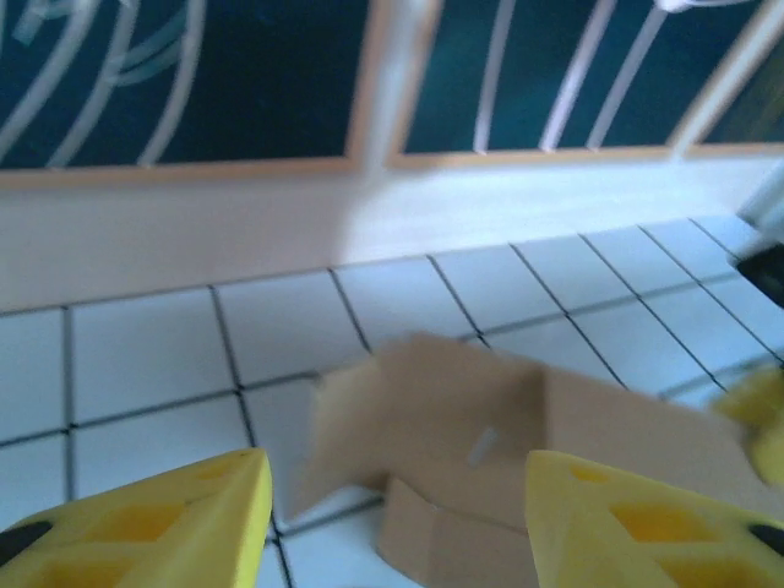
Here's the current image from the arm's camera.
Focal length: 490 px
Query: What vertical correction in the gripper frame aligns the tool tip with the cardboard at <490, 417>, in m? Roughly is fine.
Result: 0.08 m down.
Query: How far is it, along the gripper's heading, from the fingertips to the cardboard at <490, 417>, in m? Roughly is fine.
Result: 0.11 m.
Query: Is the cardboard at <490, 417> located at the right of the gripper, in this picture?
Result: Yep.
